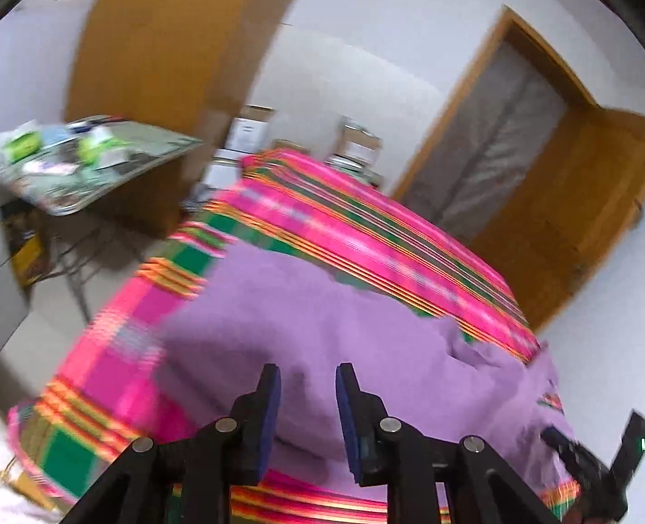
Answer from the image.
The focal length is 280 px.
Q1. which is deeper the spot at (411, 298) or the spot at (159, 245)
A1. The spot at (159, 245)

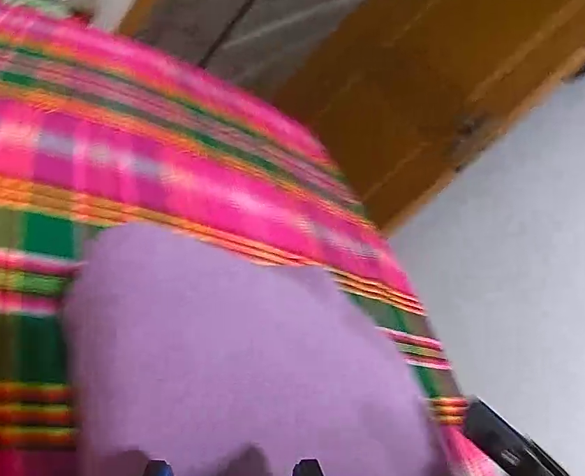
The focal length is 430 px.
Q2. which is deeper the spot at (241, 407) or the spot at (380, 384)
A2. The spot at (380, 384)

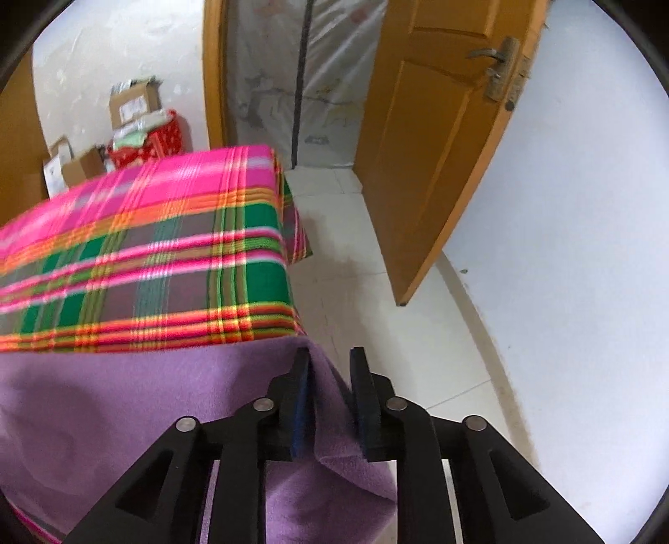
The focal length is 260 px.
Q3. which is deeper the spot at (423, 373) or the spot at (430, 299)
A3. The spot at (430, 299)

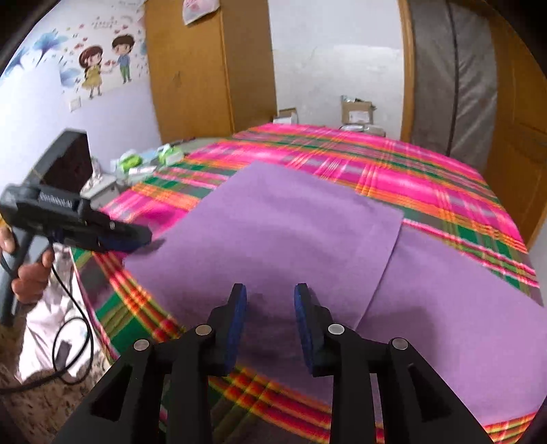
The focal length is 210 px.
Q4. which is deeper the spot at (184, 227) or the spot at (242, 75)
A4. The spot at (242, 75)

